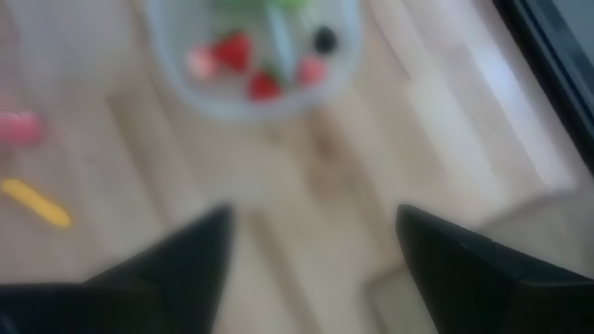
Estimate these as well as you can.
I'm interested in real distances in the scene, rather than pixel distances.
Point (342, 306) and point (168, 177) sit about 19.8 cm from each other.
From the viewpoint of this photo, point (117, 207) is 26.9 cm away.
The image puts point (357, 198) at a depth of 28.8 cm.
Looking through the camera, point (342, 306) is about 27.4 cm away.
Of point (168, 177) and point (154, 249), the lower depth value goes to point (154, 249).
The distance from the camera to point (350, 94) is 30.0 cm.
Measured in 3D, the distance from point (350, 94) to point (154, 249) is 26.3 cm.
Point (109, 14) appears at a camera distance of 29.2 cm.
